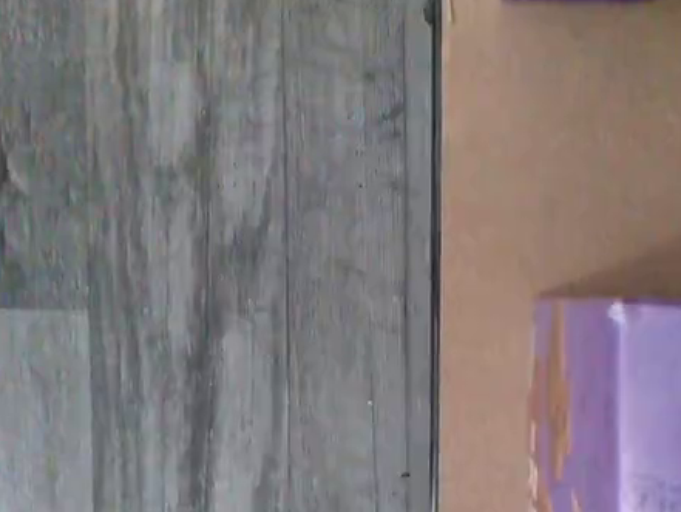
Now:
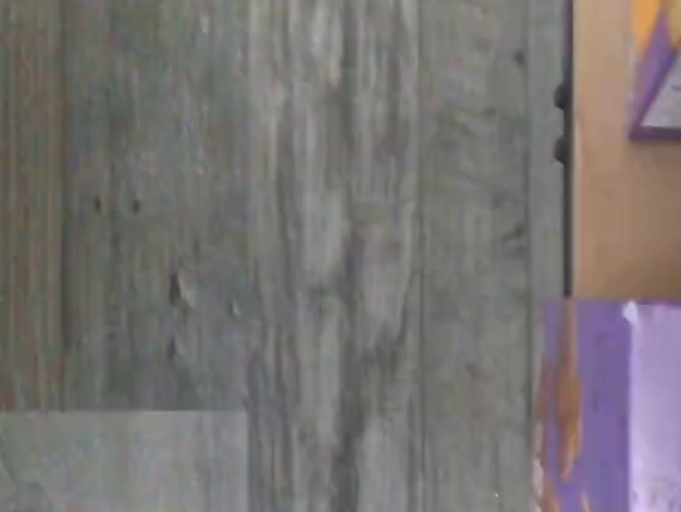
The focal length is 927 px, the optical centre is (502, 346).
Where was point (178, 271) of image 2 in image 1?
[7, 151]
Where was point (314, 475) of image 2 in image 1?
[166, 381]
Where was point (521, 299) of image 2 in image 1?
[397, 188]
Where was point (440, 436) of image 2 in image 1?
[308, 339]
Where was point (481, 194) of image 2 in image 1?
[351, 68]
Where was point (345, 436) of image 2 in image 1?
[200, 339]
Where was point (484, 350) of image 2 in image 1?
[356, 244]
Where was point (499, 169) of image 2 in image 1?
[372, 40]
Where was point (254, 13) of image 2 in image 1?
out of view
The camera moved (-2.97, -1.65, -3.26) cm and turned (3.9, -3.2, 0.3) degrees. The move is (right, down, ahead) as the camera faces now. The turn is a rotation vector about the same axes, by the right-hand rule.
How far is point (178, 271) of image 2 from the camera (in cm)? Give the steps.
Match in image 1: (7, 151)
Lens distortion: small
Corrected for the turn = (7, 151) rotated by (-3.9, 3.2, -0.3) degrees = (76, 223)
Parallax in x = 76 - 178 = -102 px
Pixels from centre = 76 - 502 = -426 px
Depth = (focal length * move right - pixels from centre * move ahead) / parallax = (927 * (-2.97) - (-426) * (-3.26)) / (-102) = (-2753.19 - 1388.76) / (-102) = -4141.95 / (-102) = 40.6 cm
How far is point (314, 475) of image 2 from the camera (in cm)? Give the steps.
Match in image 1: (166, 381)
Lens distortion: small
Corrected for the turn = (166, 381) rotated by (-3.9, 3.2, -0.3) degrees = (222, 445)
Parallax in x = 222 - 314 = -92 px
Pixels from centre = 222 - 502 = -280 px
Depth = (focal length * move right - pixels from centre * move ahead) / parallax = (927 * (-2.97) - (-280) * (-3.26)) / (-92) = (-2753.19 - 912.8) / (-92) = -3665.99 / (-92) = 39.8 cm
